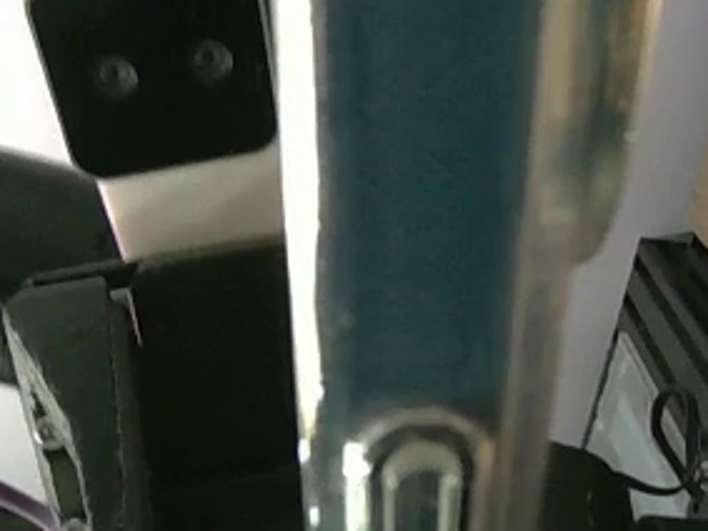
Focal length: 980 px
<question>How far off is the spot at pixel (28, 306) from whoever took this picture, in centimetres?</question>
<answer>about 18.3 centimetres</answer>
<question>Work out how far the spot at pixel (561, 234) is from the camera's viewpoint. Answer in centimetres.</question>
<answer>about 4.1 centimetres</answer>
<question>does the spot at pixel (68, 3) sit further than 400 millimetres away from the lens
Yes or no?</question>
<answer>no</answer>
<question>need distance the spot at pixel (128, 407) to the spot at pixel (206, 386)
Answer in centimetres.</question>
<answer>about 4.4 centimetres</answer>
